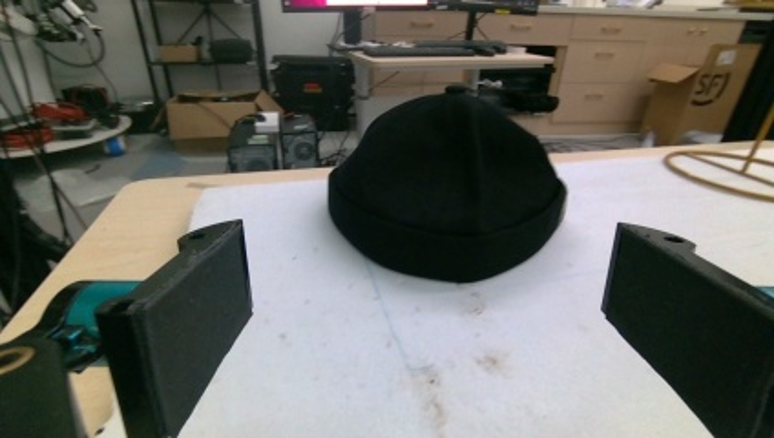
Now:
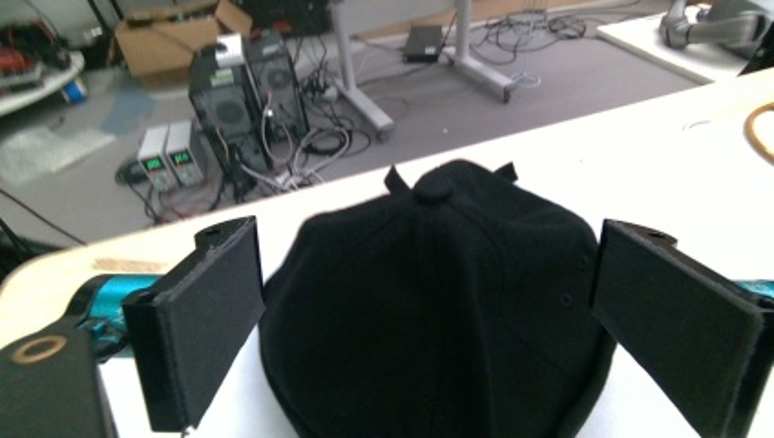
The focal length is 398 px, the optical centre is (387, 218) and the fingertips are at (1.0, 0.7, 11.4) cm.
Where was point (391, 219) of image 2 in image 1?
[431, 100]
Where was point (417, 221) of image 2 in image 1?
[446, 99]
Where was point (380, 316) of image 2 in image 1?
[418, 149]
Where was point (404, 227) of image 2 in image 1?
[438, 102]
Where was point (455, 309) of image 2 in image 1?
[463, 142]
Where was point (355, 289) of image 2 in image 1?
[404, 135]
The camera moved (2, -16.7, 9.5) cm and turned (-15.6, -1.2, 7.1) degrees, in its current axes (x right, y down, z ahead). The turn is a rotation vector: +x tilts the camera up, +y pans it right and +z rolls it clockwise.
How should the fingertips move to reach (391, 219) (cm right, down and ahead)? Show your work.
Same point in image 1: (431, 100)
Lens distortion: small
With the camera's turn undone = (431, 100) rotated by (15.6, 1.2, -7.1) degrees = (422, -38)
Shift in y = -38 - 219 = -257 px
Pixels from centre = -38 - 218 = -256 px
Depth = (focal length * move down - pixels from centre * move ahead) / shift = (398 * (-16.7) - (-256) * 9.5) / (-257) = (-6646.6 - (-2432)) / (-257) = -4214.6 / (-257) = 16.4 cm
Right of the camera = (x - centre x) * depth / focal length = (391 - 387) * 16.4 / 398 = 0.2 cm
Down from the camera = (y - centre y) * depth / focal length = (219 - 218) * 16.4 / 398 = 0.0 cm
From the fingertips = (right, down, depth) - fingertips = (0.2, 0.0, 16.4) - (1.0, 0.7, 11.4) = (-0.8, -0.7, 5.0) cm
Between the fingers? no
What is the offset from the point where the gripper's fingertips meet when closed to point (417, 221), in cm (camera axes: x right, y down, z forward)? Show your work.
Same point in image 1: (446, 99)
Lens distortion: small
With the camera's turn undone = (446, 99) rotated by (15.6, 1.2, -7.1) degrees = (439, -42)
Shift in y = -42 - 221 = -263 px
Pixels from centre = -42 - 218 = -260 px
Depth = (focal length * move down - pixels from centre * move ahead) / shift = (398 * (-16.7) - (-260) * 9.5) / (-263) = (-6646.6 - (-2470)) / (-263) = -4176.6 / (-263) = 15.9 cm
Right of the camera = (x - centre x) * depth / focal length = (417 - 387) * 15.9 / 398 = 1.2 cm
Down from the camera = (y - centre y) * depth / focal length = (221 - 218) * 15.9 / 398 = 0.1 cm
From the fingertips = (right, down, depth) - fingertips = (1.2, 0.1, 15.9) - (1.0, 0.7, 11.4) = (0.2, -0.6, 4.5) cm
Between the fingers? no
